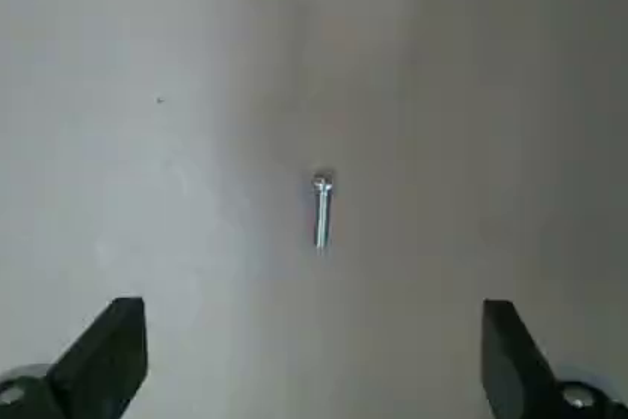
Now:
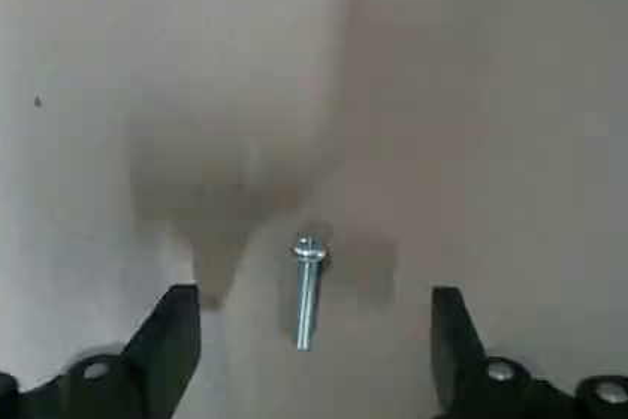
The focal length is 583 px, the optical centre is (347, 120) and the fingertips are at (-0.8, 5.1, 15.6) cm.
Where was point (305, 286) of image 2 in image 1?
[321, 210]
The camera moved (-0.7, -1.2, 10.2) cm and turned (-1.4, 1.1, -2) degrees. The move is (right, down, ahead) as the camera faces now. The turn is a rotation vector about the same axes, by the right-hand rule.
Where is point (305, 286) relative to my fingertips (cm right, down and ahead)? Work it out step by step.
Same point in image 1: (321, 210)
Lens distortion: small
Corrected for the turn = (321, 210) rotated by (1.4, -1.1, 2) degrees = (307, 194)
Parallax in y = 194 - 286 = -92 px
Pixels from centre = 194 - 120 = 74 px
Depth = (focal length × move down - pixels from centre × move ahead) / parallax = (583 × (-1.2) - 74 × 10.2) / (-92) = (-699.6 - 754.8) / (-92) = -1454.4 / (-92) = 15.8 cm
Right of the camera = (x - centre x) × depth / focal length = (305 - 347) × 15.8 / 583 = -1.1 cm
Down from the camera = (y - centre y) × depth / focal length = (286 - 120) × 15.8 / 583 = 4.5 cm
From the fingertips = (right, down, depth) - fingertips = (-1.1, 4.5, 15.8) - (-0.8, 5.1, 15.6) = (-0.3, -0.6, 0.2) cm
Would the fingertips close on that exact spot? yes
